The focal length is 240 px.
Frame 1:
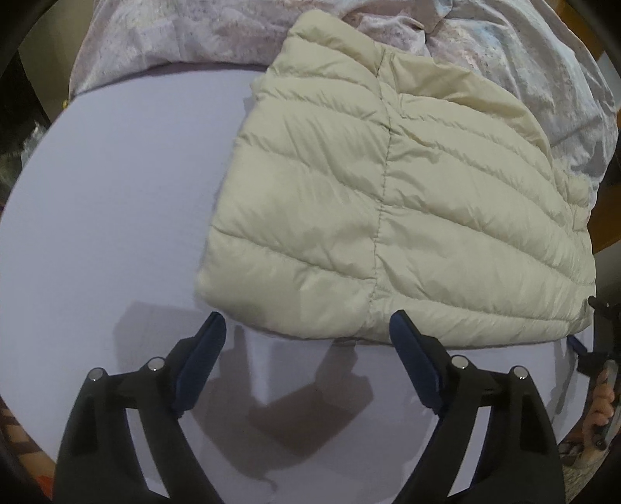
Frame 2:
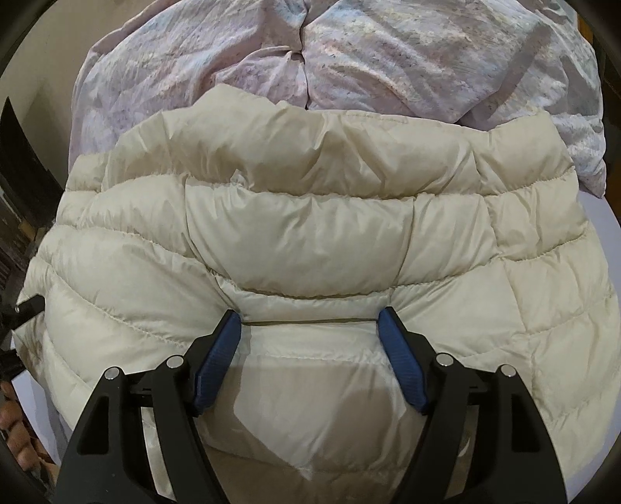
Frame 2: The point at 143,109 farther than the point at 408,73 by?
51 millimeters
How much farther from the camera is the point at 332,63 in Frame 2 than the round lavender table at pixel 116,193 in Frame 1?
57 millimeters
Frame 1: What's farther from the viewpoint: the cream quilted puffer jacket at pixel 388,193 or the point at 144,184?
the point at 144,184
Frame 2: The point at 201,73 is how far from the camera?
217 millimeters
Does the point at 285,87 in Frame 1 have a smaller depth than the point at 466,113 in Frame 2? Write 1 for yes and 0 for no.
1
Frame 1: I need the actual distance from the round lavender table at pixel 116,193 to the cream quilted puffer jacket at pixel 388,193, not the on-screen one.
213 millimeters
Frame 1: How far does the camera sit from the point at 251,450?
110 millimeters
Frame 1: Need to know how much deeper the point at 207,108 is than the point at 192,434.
88 millimeters
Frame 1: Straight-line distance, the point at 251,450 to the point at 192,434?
39 millimeters
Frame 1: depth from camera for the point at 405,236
131 millimeters
